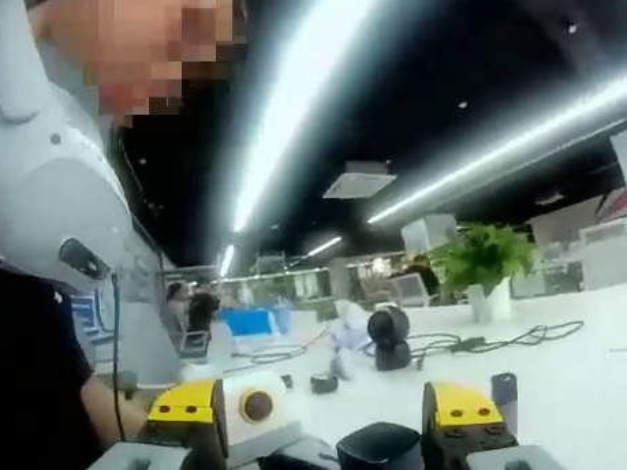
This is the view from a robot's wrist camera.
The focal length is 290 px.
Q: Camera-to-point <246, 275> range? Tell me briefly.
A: Point <246, 275> has a depth from the camera of 5.60 m.
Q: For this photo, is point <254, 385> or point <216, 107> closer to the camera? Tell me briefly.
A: Between point <216, 107> and point <254, 385>, the nearer to the camera turns out to be point <254, 385>.
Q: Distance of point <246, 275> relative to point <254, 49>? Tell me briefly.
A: The distance separating point <254, 49> and point <246, 275> is roughly 4.46 m.
